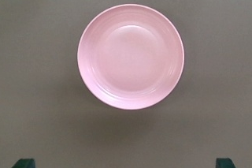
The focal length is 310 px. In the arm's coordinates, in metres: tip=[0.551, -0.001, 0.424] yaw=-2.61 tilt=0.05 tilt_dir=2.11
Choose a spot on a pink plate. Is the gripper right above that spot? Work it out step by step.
Pink plate: pixel (130, 57)
Going straight down, the gripper lands at: (140, 51)
Offset right in the image ≈ -0.021 m
Offset up in the image ≈ -0.010 m
Image right, in the arm's axes = (cos(yaw), sin(yaw)) = (cos(-2.61), sin(-2.61)) = (-0.862, -0.507)
Image up, in the arm's axes = (-sin(yaw), cos(yaw)) = (0.507, -0.862)
Move = offset right * image right + offset up * image up = -0.021 * (-0.862, -0.507) + (-0.010) * (0.507, -0.862) = (0.013, 0.019) m
Goal = tip + move = (0.551, -0.001) + (0.013, 0.019) = (0.564, 0.018) m
Distance to move = sqrt(0.013^2 + 0.019^2) = 0.023 m
Lined up (within 0.02 m)? 0.023 >= 0.02, so no
